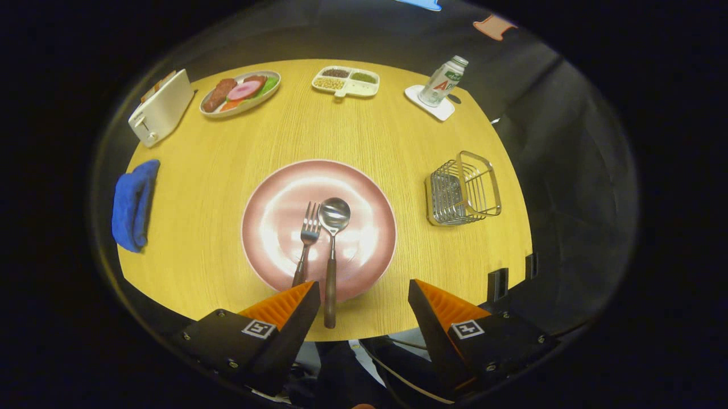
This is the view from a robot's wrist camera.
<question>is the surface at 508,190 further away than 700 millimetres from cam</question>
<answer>nope</answer>
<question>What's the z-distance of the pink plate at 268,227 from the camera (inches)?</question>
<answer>~8.6 inches</answer>
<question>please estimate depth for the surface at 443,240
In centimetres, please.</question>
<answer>~29.2 centimetres</answer>
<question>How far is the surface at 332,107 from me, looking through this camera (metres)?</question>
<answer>~0.318 metres</answer>
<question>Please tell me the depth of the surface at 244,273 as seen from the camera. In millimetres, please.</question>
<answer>~197 millimetres</answer>
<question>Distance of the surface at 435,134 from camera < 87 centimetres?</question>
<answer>yep</answer>
